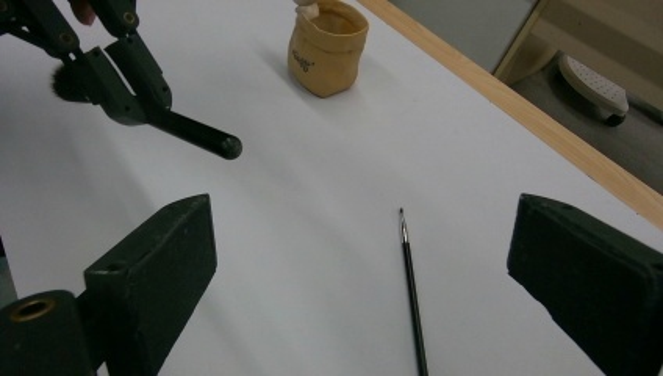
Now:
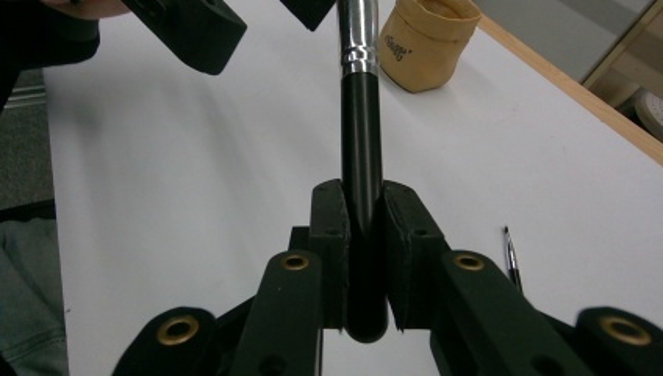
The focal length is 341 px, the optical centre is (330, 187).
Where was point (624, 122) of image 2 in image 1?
[513, 98]
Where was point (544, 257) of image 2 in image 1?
[431, 228]
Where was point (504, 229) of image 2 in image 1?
[399, 210]
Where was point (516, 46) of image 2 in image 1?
[424, 35]
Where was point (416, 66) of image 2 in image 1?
[321, 75]
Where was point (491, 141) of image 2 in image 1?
[392, 133]
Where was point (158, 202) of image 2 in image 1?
[99, 232]
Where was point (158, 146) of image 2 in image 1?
[93, 181]
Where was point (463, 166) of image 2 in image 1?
[367, 160]
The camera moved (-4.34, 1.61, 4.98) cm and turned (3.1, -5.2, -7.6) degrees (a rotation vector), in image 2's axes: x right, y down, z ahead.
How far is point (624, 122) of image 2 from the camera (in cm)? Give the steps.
Same point in image 1: (513, 98)
Lens distortion: small
Without the rotation = (513, 98) rotated by (-3.1, 5.2, 7.6) degrees = (562, 141)
Disparity in x = 562 - 624 = -62 px
Pixels from centre = 562 - 330 = 232 px
Depth = (focal length · move right - pixels from centre · move ahead) / disparity = (341 · (-4.34) - 232 · 4.98) / (-62) = (-1479.94 - 1155.36) / (-62) = -2635.3 / (-62) = 42.5 cm
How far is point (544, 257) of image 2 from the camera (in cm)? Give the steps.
Same point in image 1: (431, 228)
Lens distortion: small
Without the rotation = (431, 228) rotated by (-3.1, 5.2, 7.6) degrees = (459, 264)
Disparity in x = 459 - 544 = -85 px
Pixels from centre = 459 - 330 = 129 px
Depth = (focal length · move right - pixels from centre · move ahead) / disparity = (341 · (-4.34) - 129 · 4.98) / (-85) = (-1479.94 - 642.42) / (-85) = -2122.36 / (-85) = 25.0 cm
